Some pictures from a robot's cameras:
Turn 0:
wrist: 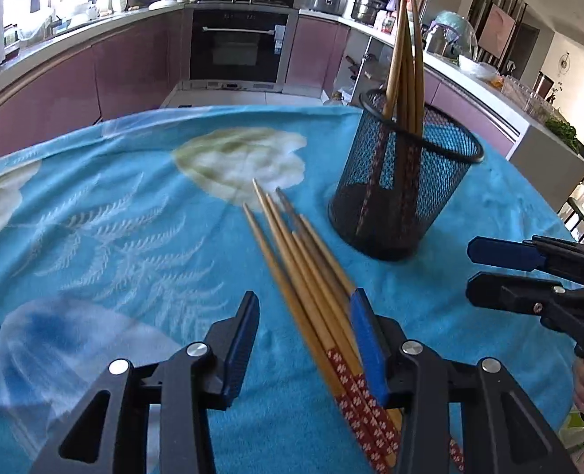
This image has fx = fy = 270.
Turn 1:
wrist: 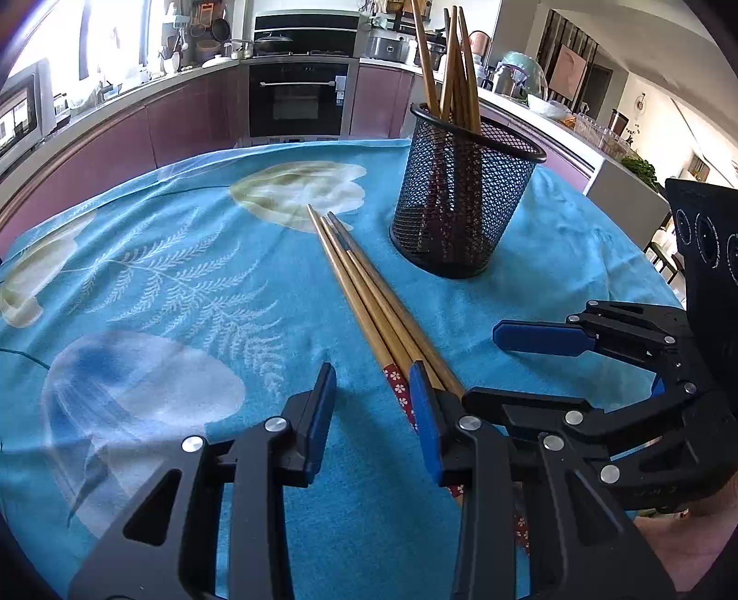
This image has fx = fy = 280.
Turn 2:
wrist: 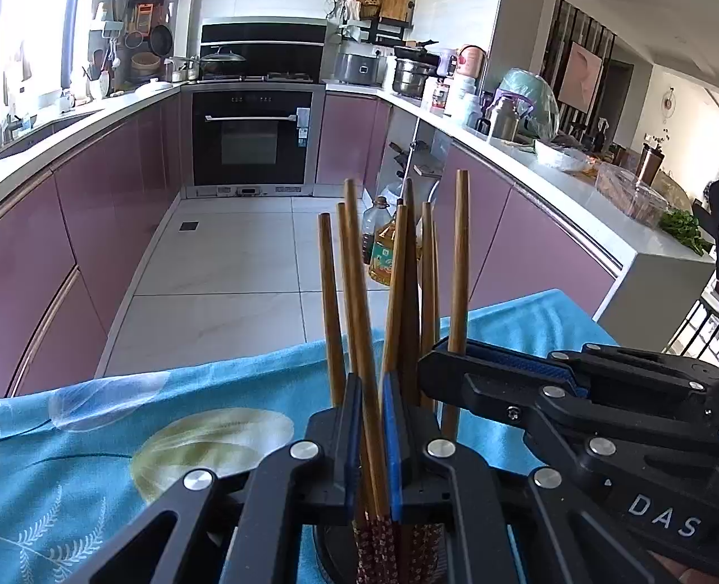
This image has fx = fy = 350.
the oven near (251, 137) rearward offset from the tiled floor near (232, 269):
372 millimeters
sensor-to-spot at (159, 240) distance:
1692 millimeters
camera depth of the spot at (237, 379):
269 millimeters
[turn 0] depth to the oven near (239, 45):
1778 millimeters
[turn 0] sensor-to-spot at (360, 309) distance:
103 millimeters
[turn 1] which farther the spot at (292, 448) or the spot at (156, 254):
the spot at (156, 254)
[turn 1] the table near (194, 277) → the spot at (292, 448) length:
134 millimeters
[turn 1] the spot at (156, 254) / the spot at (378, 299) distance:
161 millimeters
